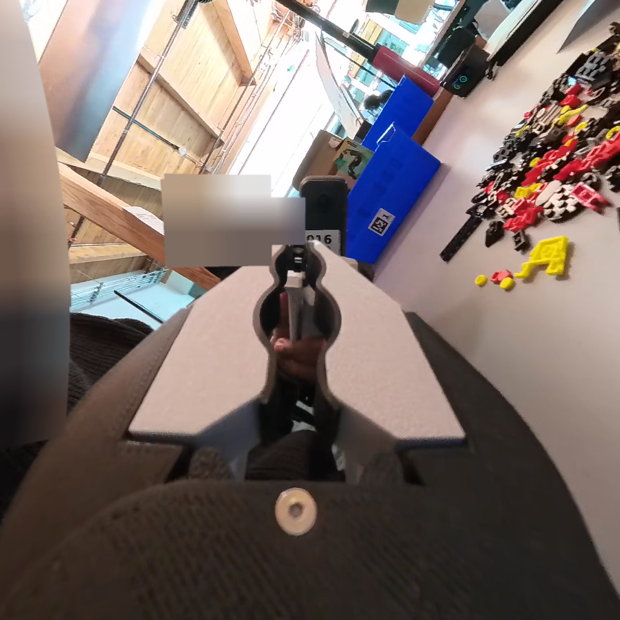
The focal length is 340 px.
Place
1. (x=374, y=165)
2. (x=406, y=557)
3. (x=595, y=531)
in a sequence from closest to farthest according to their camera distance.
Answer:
(x=406, y=557) < (x=595, y=531) < (x=374, y=165)

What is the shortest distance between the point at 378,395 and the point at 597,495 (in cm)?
10.1

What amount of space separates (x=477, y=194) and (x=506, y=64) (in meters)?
0.36

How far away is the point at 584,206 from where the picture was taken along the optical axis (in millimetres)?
193

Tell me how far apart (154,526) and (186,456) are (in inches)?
0.54

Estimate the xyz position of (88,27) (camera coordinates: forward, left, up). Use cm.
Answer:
(196.8, 142.6, 182.1)

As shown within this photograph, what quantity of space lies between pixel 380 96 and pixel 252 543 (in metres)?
5.38

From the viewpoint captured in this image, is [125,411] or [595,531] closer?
[125,411]

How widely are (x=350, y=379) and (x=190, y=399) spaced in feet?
0.11

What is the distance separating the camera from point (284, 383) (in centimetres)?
41.9

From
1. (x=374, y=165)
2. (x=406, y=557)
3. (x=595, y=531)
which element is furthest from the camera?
(x=374, y=165)

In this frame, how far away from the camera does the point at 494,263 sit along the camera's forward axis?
0.25 meters

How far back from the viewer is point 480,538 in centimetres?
5.2

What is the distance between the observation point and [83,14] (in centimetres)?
194.0

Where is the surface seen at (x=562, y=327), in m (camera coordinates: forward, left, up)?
(0.168, -0.118, -0.007)

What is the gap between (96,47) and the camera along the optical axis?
2.02m

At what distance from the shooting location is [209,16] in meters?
3.97

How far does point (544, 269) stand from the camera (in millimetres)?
199

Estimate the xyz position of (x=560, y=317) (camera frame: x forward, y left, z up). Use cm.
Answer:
(17.2, -12.0, -0.2)

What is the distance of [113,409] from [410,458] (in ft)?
0.19

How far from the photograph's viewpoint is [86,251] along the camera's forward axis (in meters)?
4.29

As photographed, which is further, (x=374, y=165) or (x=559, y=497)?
(x=374, y=165)
